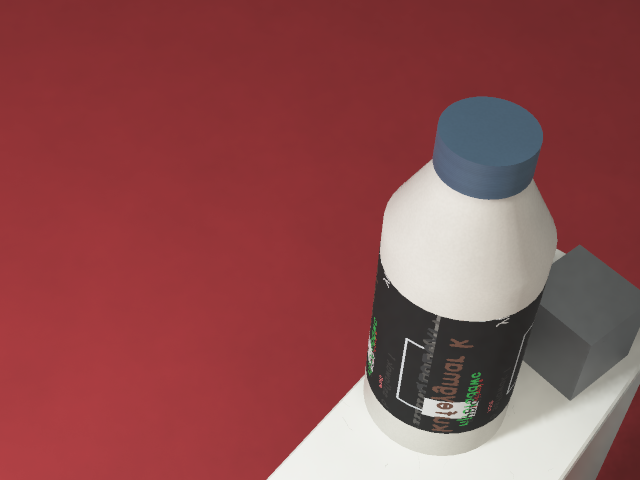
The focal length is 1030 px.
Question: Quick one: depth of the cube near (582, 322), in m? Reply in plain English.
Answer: I'd estimate 0.371 m.

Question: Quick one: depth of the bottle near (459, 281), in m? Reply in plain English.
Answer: I'd estimate 0.304 m.

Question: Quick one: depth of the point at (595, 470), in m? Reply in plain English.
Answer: I'd estimate 0.467 m.

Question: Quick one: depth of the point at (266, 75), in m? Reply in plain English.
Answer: I'd estimate 0.850 m.

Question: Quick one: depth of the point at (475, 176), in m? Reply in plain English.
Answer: I'd estimate 0.287 m.

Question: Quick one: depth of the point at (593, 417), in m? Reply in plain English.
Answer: I'd estimate 0.385 m.

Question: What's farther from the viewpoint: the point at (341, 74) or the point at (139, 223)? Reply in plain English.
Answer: The farther one is the point at (341, 74).

